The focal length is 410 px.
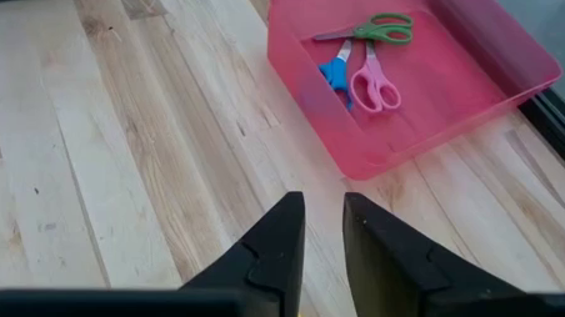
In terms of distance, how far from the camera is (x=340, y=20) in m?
0.444

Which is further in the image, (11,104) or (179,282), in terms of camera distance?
(11,104)

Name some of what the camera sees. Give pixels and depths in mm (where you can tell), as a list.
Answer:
- green scissors [368, 31]: 447 mm
- pink scissors [373, 89]: 407 mm
- pink tray [449, 119]

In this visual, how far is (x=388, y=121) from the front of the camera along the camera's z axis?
408 mm

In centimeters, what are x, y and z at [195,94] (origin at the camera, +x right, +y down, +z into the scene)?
(-8.1, -6.0, 37.5)

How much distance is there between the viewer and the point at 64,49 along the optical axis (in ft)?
1.205

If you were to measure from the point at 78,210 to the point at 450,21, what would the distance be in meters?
0.452

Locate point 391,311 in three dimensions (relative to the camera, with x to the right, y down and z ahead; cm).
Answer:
(1.9, 2.7, 7.2)

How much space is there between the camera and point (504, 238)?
1.220ft

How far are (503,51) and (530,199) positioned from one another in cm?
16.8

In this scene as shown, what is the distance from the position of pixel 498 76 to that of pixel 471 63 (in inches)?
1.34

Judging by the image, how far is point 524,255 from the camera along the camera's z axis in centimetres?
36.8

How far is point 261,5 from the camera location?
0.453m

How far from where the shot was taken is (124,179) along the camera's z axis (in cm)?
32.1

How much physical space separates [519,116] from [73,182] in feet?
1.496

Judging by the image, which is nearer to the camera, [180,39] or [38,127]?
[38,127]

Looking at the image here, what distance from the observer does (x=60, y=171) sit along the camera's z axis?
0.313 meters

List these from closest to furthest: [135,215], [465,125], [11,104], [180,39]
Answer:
1. [135,215]
2. [11,104]
3. [465,125]
4. [180,39]
